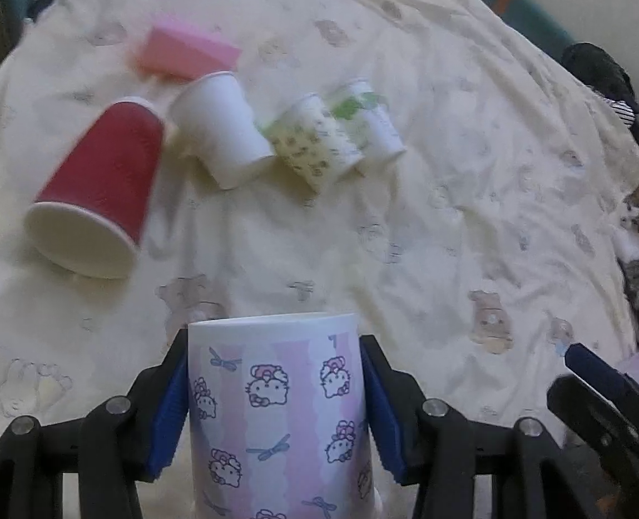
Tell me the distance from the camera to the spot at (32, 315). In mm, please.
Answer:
About 168 mm.
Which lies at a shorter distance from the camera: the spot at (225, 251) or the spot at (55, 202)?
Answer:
The spot at (55, 202).
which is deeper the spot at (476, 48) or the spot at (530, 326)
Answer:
The spot at (476, 48).
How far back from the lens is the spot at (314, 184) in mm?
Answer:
About 293 mm.
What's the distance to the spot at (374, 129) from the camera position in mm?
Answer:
About 303 mm.
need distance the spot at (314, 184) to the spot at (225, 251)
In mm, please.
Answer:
About 96 mm.
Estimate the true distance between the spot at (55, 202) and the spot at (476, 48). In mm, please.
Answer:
About 814 mm.
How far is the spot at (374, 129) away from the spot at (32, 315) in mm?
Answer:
About 322 mm.
